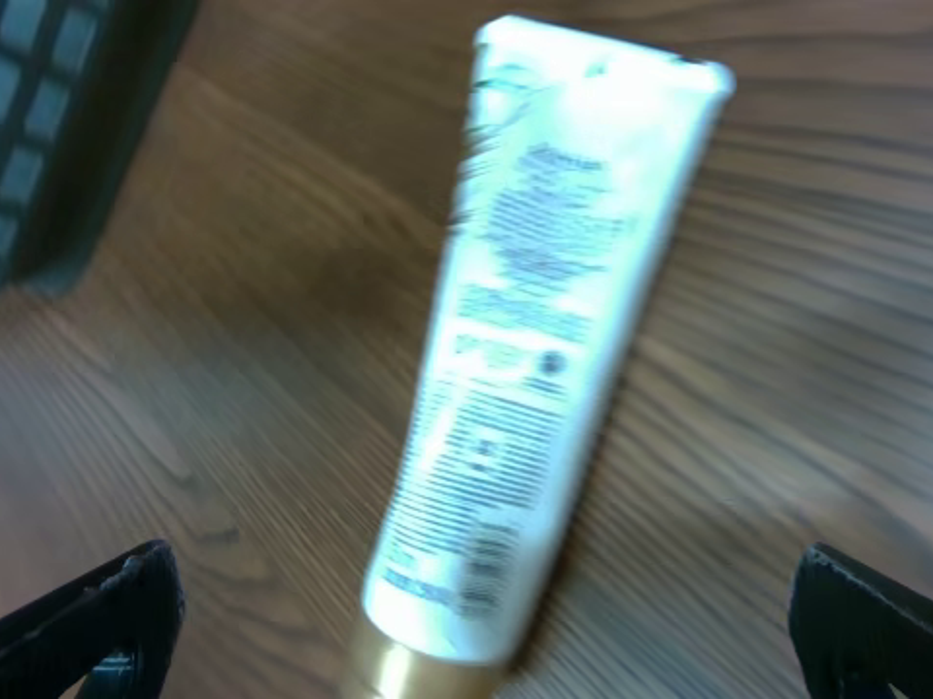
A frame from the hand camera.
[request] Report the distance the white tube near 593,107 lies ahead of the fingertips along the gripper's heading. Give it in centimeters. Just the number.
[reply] 13.0
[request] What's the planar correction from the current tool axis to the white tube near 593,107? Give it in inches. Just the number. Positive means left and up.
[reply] [-1.3, 2.3]
